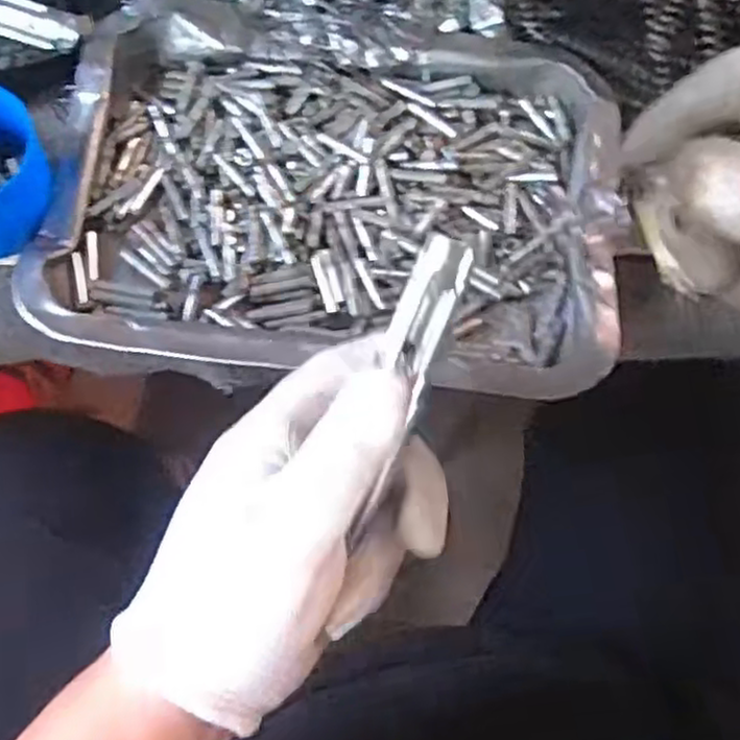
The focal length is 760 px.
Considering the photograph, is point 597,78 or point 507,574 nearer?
point 597,78

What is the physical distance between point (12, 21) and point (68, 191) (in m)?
0.085

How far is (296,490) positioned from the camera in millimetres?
227

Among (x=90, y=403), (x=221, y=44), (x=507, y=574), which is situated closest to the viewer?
(x=221, y=44)

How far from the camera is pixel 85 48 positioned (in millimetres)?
360

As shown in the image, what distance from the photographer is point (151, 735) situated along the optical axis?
8.92 inches

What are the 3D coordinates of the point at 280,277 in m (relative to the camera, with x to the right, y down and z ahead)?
(-0.041, -0.042, 0.345)

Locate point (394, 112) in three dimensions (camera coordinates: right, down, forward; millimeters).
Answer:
(12, -128, 375)

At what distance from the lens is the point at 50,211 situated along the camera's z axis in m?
0.347

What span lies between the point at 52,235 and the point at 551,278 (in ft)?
0.744

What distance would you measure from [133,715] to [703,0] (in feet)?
1.207

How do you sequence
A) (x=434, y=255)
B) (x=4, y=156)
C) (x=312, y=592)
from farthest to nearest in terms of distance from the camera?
(x=4, y=156) → (x=434, y=255) → (x=312, y=592)

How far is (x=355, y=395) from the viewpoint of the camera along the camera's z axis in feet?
0.740

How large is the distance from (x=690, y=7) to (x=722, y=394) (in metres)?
0.302

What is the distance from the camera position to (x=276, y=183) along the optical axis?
356 millimetres

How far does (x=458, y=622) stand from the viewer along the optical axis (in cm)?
55.4

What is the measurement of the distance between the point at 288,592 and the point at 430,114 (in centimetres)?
24.8

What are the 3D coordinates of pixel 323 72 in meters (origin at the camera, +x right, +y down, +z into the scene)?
(-0.024, -0.149, 0.376)

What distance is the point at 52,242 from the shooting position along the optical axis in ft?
1.106

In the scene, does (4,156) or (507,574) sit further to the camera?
(507,574)

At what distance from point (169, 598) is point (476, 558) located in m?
0.372

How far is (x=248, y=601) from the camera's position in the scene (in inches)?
8.93

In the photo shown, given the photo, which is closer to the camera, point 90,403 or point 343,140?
point 343,140
